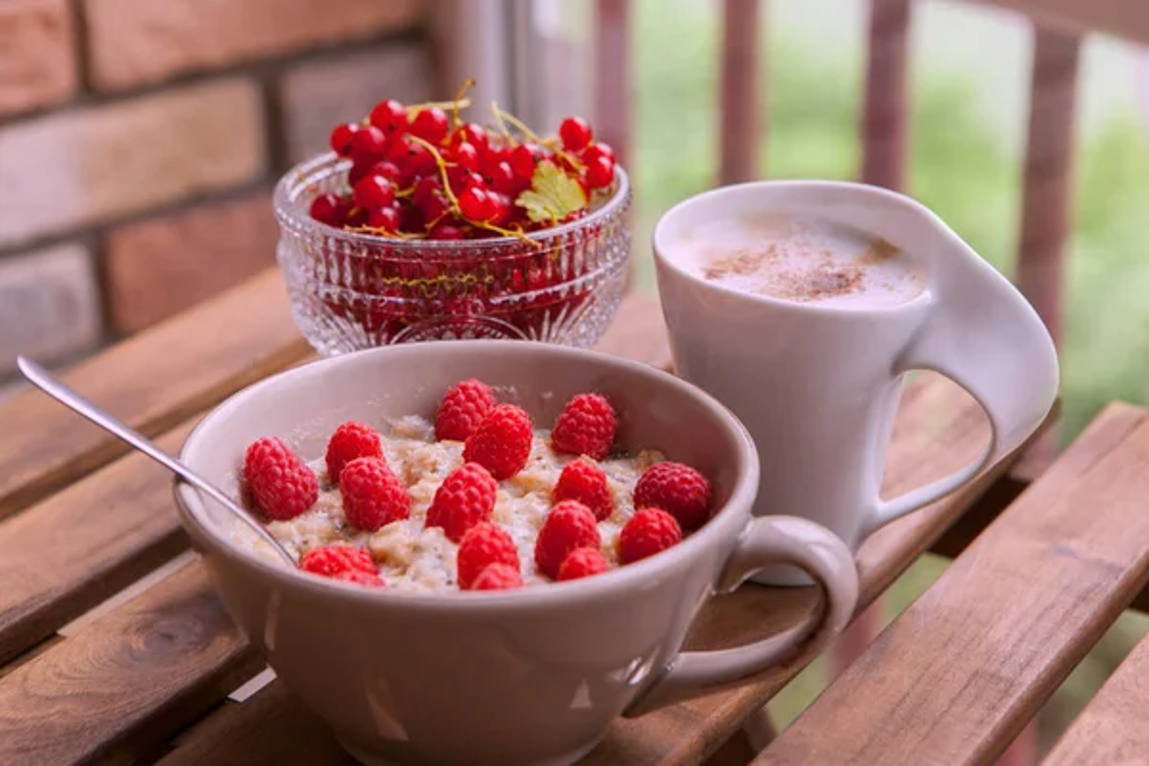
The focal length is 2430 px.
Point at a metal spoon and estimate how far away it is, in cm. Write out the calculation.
Position in the image: (144, 447)
Endpoints: (16, 360), (293, 560)
Span in the image = √((293 − 16)² + (560 − 360)²) = 342 px
True span ≈ 9.4 cm
Distance from the camera = focal length × true span / span in the image = 2430 × 9.4 / 342 = 66.8 cm
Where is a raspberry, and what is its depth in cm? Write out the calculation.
Position in the image: (280, 479)
Endpoints: (253, 443), (303, 512)
Span in the image = √((303 − 253)² + (512 − 443)²) = 85 px
True span ≈ 2.3 cm
Distance from the camera = focal length × true span / span in the image = 2430 × 2.3 / 85 = 65.8 cm
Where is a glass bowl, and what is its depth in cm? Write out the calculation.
Position in the image: (447, 276)
Endpoints: (282, 269), (623, 284)
Span in the image = √((623 − 282)² + (284 − 269)²) = 341 px
True span ≈ 10.5 cm
Distance from the camera = focal length × true span / span in the image = 2430 × 10.5 / 341 = 74.8 cm
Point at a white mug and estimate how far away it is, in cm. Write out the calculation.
Position in the image: (849, 355)
Endpoints: (661, 293), (1044, 412)
Span in the image = √((1044 − 661)² + (412 − 293)²) = 401 px
True span ≈ 11.4 cm
Distance from the camera = focal length × true span / span in the image = 2430 × 11.4 / 401 = 69.1 cm
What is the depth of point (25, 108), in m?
1.08
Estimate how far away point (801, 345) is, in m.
0.68
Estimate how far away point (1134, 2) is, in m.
0.94
